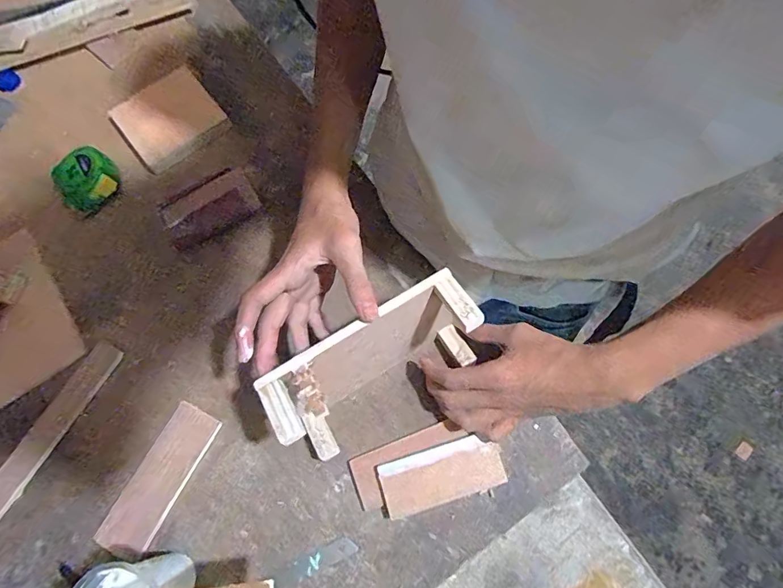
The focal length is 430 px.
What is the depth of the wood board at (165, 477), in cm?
42.9
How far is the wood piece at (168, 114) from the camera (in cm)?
55.2
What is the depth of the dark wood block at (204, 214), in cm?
51.0
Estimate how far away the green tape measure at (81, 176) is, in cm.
51.8
